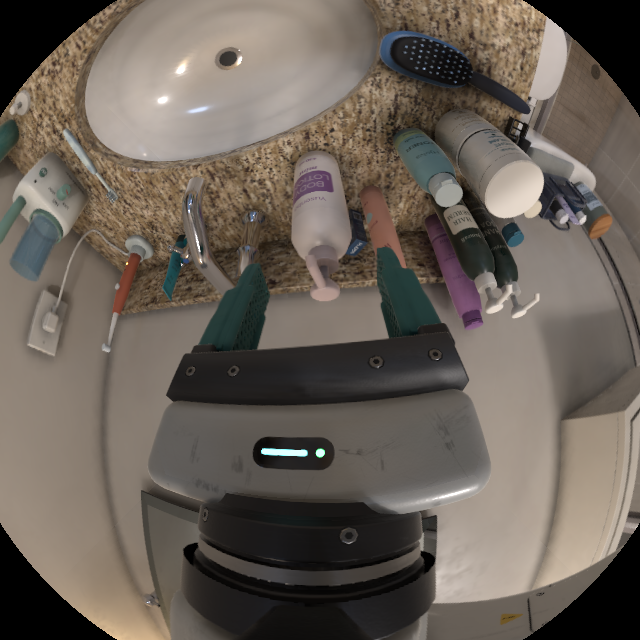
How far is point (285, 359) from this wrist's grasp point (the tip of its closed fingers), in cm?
9.4

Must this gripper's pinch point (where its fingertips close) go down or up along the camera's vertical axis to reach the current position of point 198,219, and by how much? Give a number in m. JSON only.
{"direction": "up", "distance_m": 0.064}

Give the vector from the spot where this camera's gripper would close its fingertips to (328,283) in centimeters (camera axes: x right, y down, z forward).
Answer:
(0.7, 0.2, 3.8)

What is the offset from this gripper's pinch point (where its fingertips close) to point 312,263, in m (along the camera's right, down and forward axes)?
(-0.005, -0.008, 0.010)

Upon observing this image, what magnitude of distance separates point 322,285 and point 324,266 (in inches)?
1.15

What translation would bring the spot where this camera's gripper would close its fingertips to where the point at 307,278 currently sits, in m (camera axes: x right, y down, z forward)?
(-0.021, -0.038, 0.233)

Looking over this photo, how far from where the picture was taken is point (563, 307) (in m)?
0.327

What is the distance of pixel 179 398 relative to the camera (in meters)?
0.062

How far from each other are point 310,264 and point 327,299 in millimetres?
51

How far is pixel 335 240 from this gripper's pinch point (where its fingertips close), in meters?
0.069

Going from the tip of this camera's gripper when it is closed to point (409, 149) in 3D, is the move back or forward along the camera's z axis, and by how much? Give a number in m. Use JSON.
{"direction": "forward", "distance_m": 0.047}

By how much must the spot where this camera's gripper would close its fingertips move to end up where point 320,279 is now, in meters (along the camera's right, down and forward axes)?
(0.001, 0.000, 0.026)

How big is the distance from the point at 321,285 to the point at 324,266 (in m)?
0.030

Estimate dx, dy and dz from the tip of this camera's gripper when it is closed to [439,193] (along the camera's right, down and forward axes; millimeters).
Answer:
(117, -91, 28)

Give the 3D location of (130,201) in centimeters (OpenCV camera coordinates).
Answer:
(-33.8, -21.2, 26.9)

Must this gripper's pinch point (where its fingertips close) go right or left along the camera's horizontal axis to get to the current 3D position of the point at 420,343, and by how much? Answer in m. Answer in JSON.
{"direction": "right", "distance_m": 0.030}

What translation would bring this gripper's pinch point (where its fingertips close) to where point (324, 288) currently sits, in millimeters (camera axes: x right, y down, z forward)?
(4, 6, 37)

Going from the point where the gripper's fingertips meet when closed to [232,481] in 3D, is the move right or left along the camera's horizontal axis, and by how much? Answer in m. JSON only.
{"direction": "left", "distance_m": 0.020}

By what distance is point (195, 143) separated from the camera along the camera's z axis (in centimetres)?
26.5

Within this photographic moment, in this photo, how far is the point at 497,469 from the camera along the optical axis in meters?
0.242
